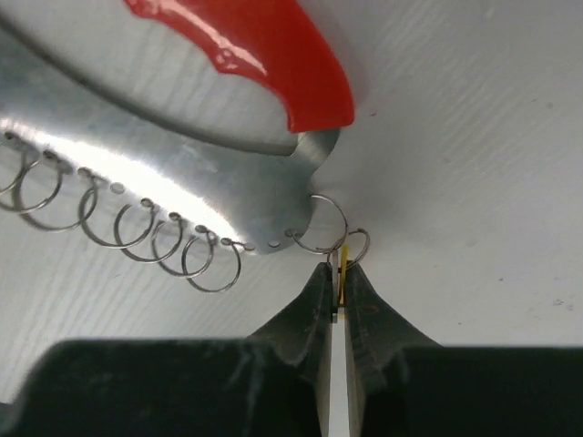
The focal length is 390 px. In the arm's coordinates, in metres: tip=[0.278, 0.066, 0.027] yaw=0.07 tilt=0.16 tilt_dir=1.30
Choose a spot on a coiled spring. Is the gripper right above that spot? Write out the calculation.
Coiled spring: pixel (13, 205)
Going straight down, the gripper lands at: (336, 230)
Offset right in the picture: about -0.122 m
Offset up in the picture: about 0.021 m
Picture right, in the arm's axes = (cos(yaw), sin(yaw)) = (cos(0.07), sin(0.07)) = (0.998, 0.070)
Picture up, in the arm's axes = (-sin(yaw), cos(yaw)) = (-0.070, 0.998)
Move = offset right * picture right + offset up * picture up = -0.122 * (0.998, 0.070) + 0.021 * (-0.070, 0.998) = (-0.123, 0.012) m
Goal = tip + move = (0.278, 0.066) + (-0.123, 0.012) = (0.155, 0.078) m
Distance to move = sqrt((-0.123)^2 + 0.012^2) = 0.124 m
Lined up (within 0.02 m)? 0.124 >= 0.02, so no
